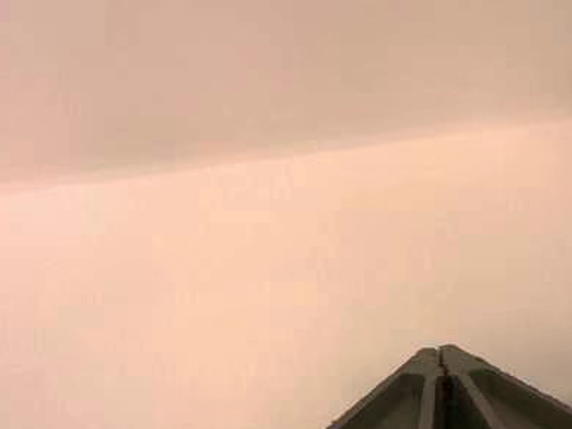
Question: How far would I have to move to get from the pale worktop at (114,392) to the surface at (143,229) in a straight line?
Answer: Roughly 16.3 centimetres

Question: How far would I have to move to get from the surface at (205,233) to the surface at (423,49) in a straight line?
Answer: Roughly 28.0 centimetres

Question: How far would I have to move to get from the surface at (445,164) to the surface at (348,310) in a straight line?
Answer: Roughly 21.0 centimetres

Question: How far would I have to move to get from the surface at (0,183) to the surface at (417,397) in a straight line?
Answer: Roughly 63.4 centimetres

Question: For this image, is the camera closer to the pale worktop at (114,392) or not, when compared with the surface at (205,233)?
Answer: Yes

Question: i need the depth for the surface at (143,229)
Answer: Roughly 62.3 centimetres

